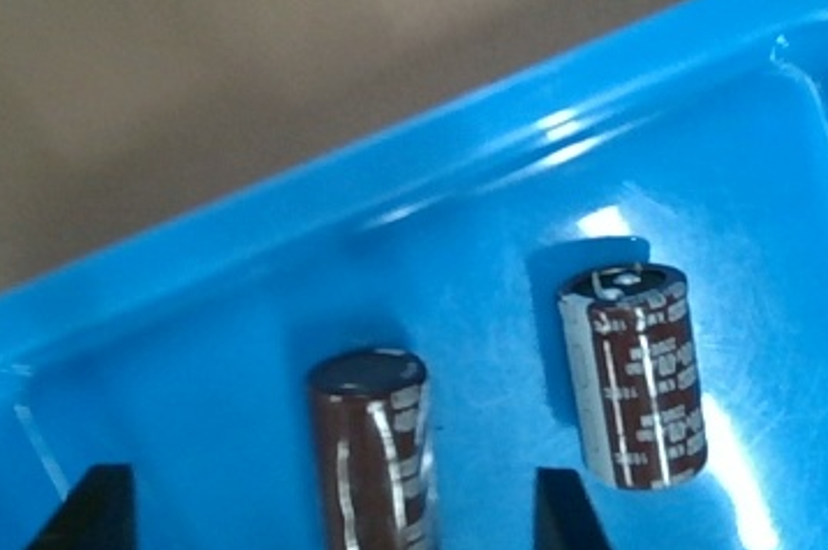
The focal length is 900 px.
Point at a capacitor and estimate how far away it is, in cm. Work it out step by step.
Pixel: (368, 394)
Edge pixels: (322, 495), (433, 487)
Span in the image = sqrt((433 - 322)^2 + (495 - 487)^2) = 111 px
Real span: about 2.5 cm
Depth = focal length * real span / span in the image = 900 * 2.5 / 111 = 20.3 cm
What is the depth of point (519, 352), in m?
0.23
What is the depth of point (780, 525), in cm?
23.6
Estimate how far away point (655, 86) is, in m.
0.18
